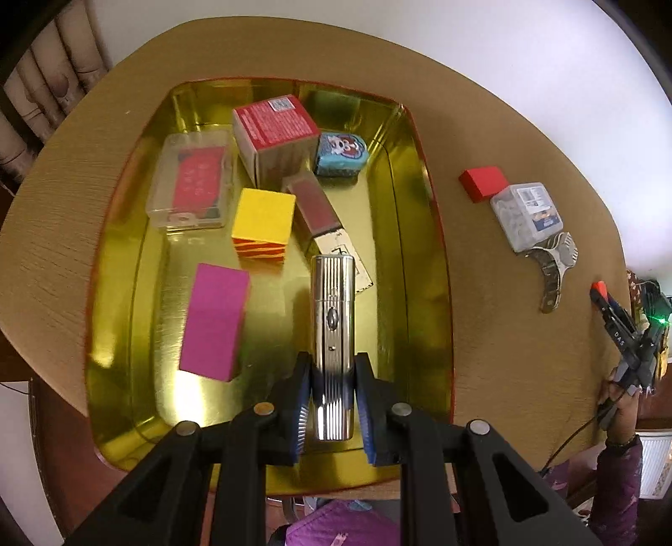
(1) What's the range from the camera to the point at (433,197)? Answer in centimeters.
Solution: 13 cm
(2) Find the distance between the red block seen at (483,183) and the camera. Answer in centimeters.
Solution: 20 cm
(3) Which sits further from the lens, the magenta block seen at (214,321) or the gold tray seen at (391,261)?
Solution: the gold tray
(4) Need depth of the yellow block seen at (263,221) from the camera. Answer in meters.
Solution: 0.13 m
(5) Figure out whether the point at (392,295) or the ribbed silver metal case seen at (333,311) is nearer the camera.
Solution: the ribbed silver metal case seen at (333,311)
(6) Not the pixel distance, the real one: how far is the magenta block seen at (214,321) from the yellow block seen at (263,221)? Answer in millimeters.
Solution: 58 mm
